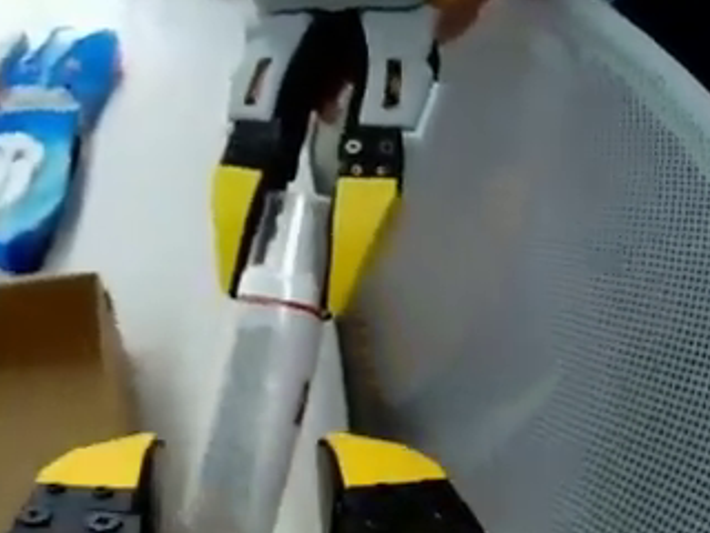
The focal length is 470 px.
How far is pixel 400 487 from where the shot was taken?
8.7 cm

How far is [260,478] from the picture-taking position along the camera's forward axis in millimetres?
129

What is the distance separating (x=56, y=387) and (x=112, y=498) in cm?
23.1

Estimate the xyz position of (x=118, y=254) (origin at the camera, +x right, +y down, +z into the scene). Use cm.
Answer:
(-17.7, -0.8, 32.3)

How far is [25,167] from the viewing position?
29.9 centimetres

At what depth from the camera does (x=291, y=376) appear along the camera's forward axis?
0.140 m

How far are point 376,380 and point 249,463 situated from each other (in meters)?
0.202

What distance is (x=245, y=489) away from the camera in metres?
0.127

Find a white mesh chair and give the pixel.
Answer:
(606,303)

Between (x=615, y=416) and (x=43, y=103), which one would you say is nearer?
(x=615, y=416)

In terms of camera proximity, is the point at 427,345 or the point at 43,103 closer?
the point at 427,345

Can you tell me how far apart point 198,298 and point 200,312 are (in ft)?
0.037

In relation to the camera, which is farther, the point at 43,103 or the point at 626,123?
the point at 43,103

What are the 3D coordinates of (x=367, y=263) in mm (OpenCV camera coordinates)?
(4, -1, 158)

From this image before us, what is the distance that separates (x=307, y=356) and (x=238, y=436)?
0.033 m

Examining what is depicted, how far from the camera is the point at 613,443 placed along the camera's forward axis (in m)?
0.192

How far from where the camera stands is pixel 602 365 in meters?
0.209

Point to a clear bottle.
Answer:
[258, 369]

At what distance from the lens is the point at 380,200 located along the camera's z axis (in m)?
0.156

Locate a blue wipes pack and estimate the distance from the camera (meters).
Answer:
(12, 158), 0.301 meters
